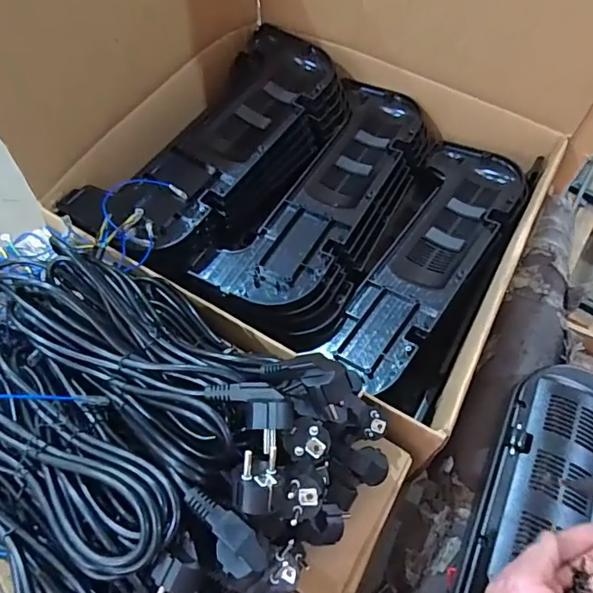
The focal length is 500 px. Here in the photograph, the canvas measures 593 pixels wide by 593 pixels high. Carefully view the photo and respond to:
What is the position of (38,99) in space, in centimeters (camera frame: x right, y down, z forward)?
(-29.3, -22.3, 57.3)

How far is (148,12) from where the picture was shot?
669 millimetres

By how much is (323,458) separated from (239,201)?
0.429 m

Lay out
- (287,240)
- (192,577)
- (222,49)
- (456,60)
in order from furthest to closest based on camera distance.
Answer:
(222,49), (456,60), (287,240), (192,577)

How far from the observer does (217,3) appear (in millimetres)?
837

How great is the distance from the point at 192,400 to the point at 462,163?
24.16 inches

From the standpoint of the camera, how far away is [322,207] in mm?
723

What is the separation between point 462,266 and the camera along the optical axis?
68.7 cm

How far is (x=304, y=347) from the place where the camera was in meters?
0.626

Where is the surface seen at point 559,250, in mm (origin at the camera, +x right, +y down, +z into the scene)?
(398, -70, 759)

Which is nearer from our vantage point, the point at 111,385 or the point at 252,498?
the point at 252,498

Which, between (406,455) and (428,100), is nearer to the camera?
(406,455)

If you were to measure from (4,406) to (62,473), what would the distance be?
9.7cm

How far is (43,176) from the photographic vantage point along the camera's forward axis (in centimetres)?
61.8

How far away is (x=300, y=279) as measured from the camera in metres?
0.655

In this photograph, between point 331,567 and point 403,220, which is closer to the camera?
point 331,567

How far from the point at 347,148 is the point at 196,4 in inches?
13.55

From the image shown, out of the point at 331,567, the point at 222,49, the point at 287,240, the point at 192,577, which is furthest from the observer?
the point at 222,49

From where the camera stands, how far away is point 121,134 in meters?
0.750

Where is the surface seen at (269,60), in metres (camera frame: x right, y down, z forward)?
(-0.046, -0.397, 0.850)

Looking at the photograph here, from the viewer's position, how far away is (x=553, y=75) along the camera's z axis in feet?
2.346

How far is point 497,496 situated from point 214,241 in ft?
1.549

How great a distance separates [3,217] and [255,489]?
70.17 inches
